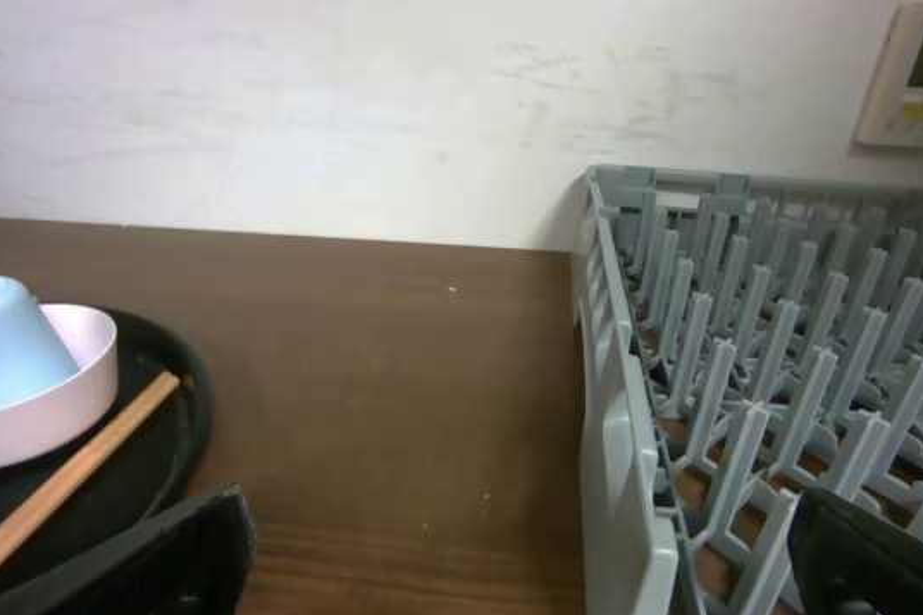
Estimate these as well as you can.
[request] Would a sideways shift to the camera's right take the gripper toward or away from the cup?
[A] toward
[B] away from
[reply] B
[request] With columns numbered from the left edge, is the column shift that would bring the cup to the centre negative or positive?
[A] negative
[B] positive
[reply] B
